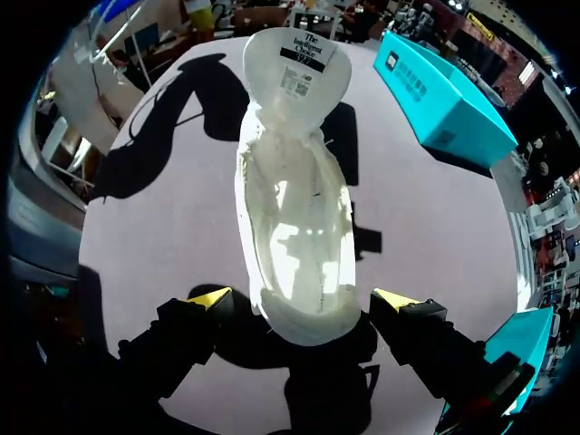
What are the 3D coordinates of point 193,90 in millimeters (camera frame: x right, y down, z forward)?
(-238, -290, 291)

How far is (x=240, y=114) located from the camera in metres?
0.27

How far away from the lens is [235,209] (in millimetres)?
215

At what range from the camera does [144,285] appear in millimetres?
168

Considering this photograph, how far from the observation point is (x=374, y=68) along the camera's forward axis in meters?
0.41

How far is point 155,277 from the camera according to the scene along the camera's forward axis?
0.17m

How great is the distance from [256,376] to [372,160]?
32.5 cm

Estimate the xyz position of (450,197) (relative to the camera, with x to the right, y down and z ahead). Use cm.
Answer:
(26.8, -4.7, 26.7)

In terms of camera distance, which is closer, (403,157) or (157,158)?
(157,158)

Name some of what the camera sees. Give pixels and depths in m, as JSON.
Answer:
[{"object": "shoe tongue", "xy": [298, 63], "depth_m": 0.102}]

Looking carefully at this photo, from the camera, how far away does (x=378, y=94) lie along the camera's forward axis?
0.34m

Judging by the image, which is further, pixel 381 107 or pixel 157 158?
pixel 381 107

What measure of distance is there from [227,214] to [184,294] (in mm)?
108

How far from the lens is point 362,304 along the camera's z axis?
19.6cm

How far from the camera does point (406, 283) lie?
209 mm

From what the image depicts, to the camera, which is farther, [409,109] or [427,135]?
[409,109]

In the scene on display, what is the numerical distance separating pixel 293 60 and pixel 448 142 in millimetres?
345

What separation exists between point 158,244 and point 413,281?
330 mm
